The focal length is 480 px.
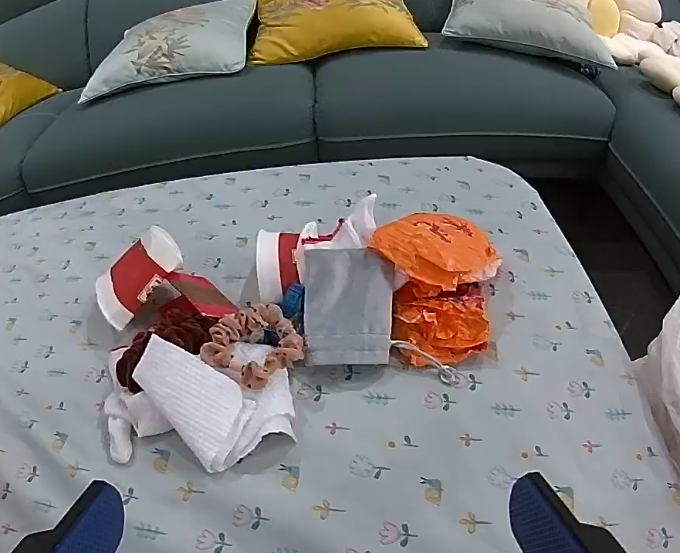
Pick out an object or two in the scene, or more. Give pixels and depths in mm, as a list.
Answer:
- teal sofa (311, 100): 962 mm
- grey drawstring pouch (348, 310): 369 mm
- table (388, 534): 269 mm

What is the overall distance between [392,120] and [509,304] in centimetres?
63.7

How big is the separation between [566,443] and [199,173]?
2.878ft

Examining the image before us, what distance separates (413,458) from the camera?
1.013 feet

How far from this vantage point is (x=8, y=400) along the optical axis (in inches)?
13.88

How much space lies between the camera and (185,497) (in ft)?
0.951

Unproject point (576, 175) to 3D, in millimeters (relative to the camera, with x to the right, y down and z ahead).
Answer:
(590, -266, 1070)

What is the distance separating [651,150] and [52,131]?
4.441 ft

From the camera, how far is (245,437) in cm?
30.8

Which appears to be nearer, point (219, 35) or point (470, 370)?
point (470, 370)

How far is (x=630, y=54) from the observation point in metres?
1.107

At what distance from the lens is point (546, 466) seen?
29.6 centimetres

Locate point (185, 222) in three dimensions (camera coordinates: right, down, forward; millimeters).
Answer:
(-179, -67, 537)

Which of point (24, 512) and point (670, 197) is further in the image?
point (670, 197)

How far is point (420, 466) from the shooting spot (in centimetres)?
30.3

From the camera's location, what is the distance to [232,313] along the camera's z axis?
14.59 inches

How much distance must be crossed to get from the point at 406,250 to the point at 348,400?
0.125 m
